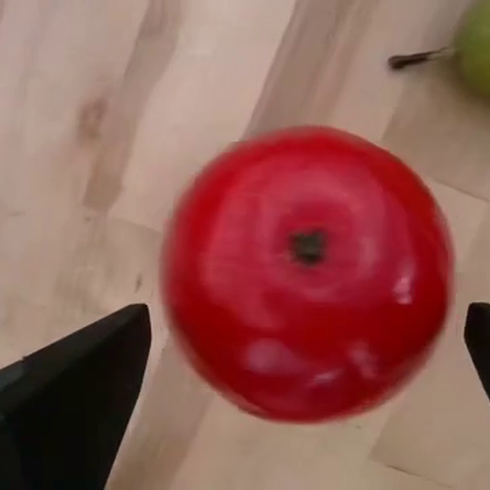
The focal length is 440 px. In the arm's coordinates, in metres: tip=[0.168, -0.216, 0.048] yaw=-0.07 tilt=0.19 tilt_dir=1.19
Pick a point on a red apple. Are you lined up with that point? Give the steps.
Red apple: at (308, 274)
Spot straight below the gripper: (304, 326)
Offset right in the picture: about -0.002 m
Offset up in the picture: about 0.018 m
Picture right, in the arm's axes = (cos(yaw), sin(yaw)) = (cos(-0.07), sin(-0.07)) = (0.998, -0.070)
Picture up, in the arm's axes = (-sin(yaw), cos(yaw)) = (0.070, 0.998)
Move = offset right * picture right + offset up * picture up = -0.002 * (0.998, -0.070) + 0.018 * (0.070, 0.998) = (-0.001, 0.018) m
New position = tip + move = (0.168, -0.216) + (-0.001, 0.018) = (0.167, -0.198) m
Length of the move = sqrt((-0.001)^2 + 0.018^2) = 0.018 m
Lined up (within 0.02 m)? 0.018 < 0.02, so yes
